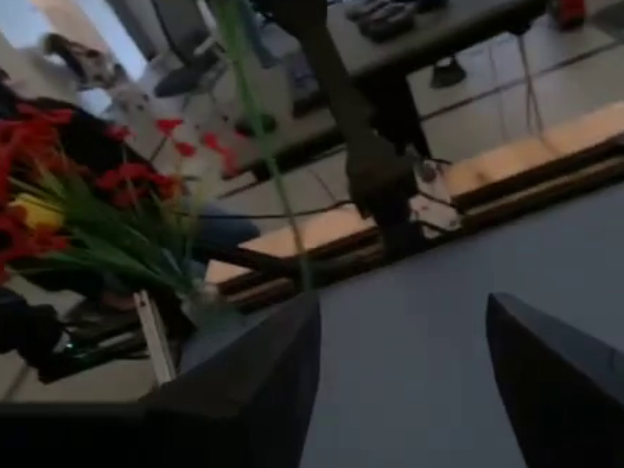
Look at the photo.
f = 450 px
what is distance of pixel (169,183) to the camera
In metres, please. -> 0.531 m
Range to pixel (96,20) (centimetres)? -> 486.3 cm
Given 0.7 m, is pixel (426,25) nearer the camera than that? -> nope
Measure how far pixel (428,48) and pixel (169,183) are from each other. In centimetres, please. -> 57.7 cm
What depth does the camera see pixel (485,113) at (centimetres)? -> 240.4 cm
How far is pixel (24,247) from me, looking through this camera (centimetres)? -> 45.5 cm
